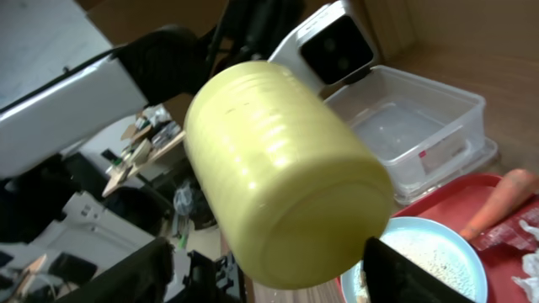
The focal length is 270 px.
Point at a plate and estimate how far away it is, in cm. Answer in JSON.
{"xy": [401, 224], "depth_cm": 44.5}
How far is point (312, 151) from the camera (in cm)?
8.0
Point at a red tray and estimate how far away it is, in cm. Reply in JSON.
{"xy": [450, 206], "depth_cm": 43.4}
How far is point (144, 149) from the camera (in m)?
2.08
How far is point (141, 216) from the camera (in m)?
2.45
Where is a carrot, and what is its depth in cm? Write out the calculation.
Pixel: (517, 186)
Opposite edges: (461, 235), (531, 173)
Apparent size = sqrt((531 - 461)**2 + (235 - 173)**2) = 94 px
Physical size ~ 12.1 cm
Distance = focal length * physical size / apparent size = 270 * 12.1 / 94 = 34.8 cm
